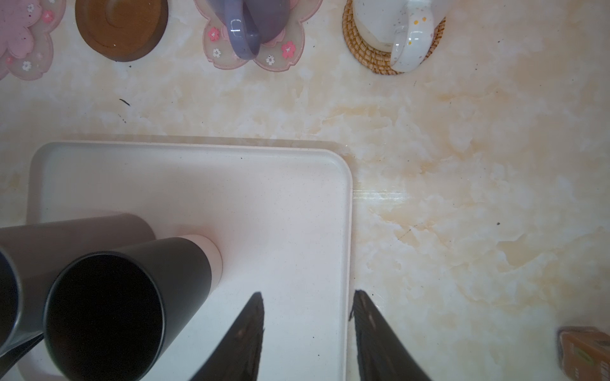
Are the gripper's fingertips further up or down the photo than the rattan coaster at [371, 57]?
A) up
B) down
B) down

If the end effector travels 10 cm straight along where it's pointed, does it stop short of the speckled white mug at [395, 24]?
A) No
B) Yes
B) Yes

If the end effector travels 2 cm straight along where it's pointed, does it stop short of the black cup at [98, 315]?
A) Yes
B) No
A) Yes

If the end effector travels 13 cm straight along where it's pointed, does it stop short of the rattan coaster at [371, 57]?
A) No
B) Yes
B) Yes

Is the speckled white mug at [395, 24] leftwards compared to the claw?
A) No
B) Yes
A) No

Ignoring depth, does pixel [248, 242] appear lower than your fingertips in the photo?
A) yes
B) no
B) no

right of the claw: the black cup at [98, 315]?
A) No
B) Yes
A) No

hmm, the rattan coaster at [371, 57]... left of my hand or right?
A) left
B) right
B) right

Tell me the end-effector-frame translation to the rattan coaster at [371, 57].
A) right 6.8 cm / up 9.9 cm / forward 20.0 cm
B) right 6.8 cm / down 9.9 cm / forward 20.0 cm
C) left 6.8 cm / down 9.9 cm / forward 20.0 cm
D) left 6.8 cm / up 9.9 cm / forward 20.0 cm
A) right 6.8 cm / up 9.9 cm / forward 20.0 cm

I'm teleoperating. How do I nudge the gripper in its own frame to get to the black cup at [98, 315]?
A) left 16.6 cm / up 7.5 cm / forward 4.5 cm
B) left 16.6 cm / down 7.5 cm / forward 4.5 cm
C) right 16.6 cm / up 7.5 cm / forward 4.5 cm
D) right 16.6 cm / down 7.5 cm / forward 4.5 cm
B) left 16.6 cm / down 7.5 cm / forward 4.5 cm

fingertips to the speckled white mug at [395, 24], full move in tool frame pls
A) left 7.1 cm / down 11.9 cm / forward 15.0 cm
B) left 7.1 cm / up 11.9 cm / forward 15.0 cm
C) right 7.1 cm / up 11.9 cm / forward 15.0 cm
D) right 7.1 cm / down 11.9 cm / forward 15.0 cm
C) right 7.1 cm / up 11.9 cm / forward 15.0 cm

